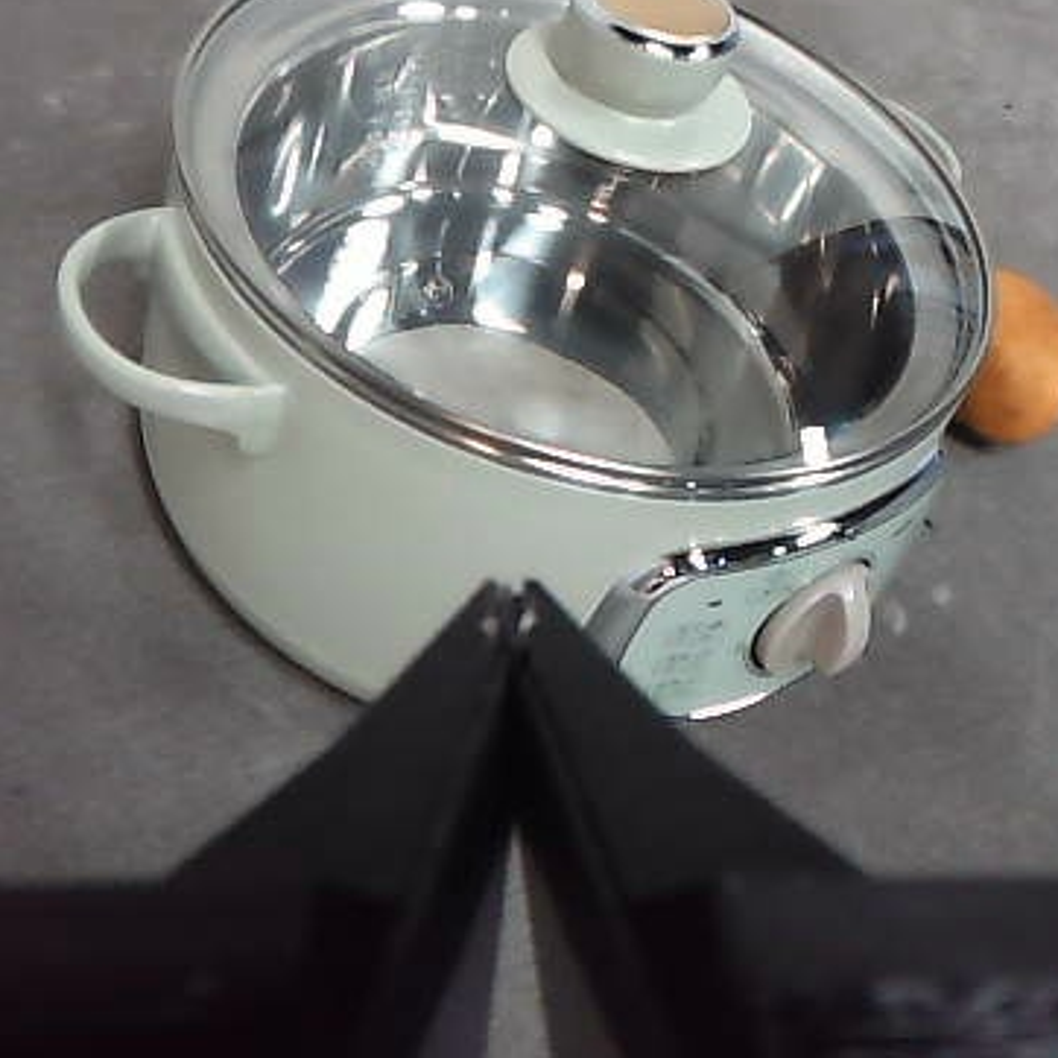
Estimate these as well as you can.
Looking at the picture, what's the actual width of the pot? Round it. 0.23 meters.
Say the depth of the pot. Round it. 0.31 meters.
